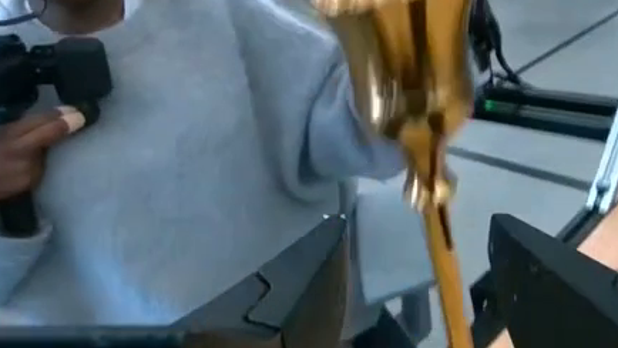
- If the gripper were to line up with the grey sweater at [158, 139], would it shift left or right?
- left
- What's the depth to the grey sweater at [158, 139]?
- roughly 384 millimeters
